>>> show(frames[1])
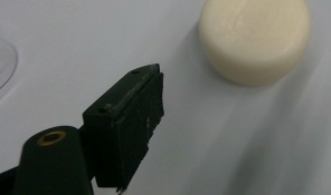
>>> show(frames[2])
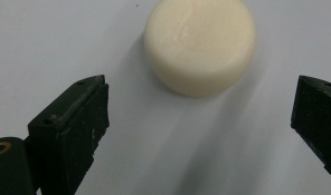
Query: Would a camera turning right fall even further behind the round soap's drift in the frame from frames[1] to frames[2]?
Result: yes
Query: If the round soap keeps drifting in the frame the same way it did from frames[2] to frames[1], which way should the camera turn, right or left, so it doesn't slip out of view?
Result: right
